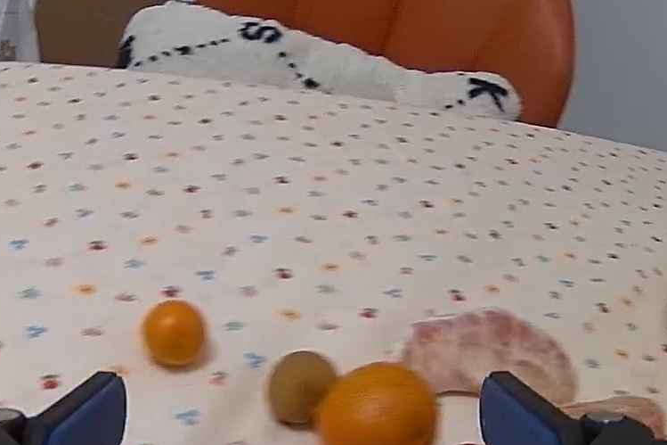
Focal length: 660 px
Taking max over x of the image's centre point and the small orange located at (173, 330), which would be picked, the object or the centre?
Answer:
The centre.
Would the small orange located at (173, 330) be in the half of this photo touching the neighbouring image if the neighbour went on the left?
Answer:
Yes.
